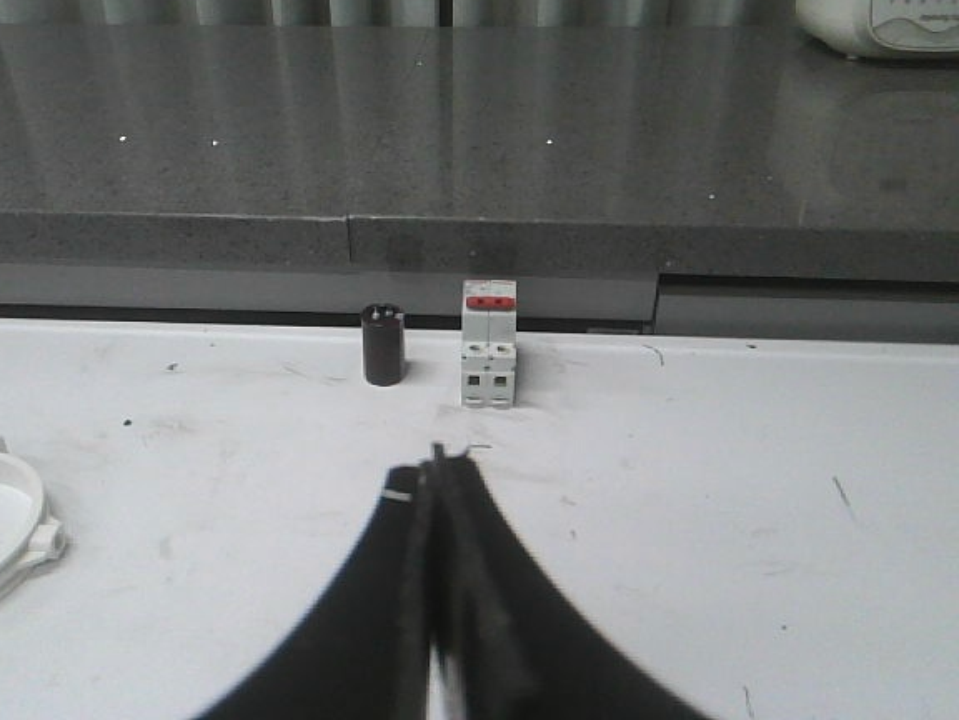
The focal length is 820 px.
- is the breaker thinner than 80 millimeters across
Return a boolean.
= true
- I'd like the distance from the camera to the breaker. In mm, please. No need to be exact. Leave out the unit.
= 527
- What is the true length of the breaker, not its size in pixels (mm)? No need to be exact. Leave out the unit.
= 84
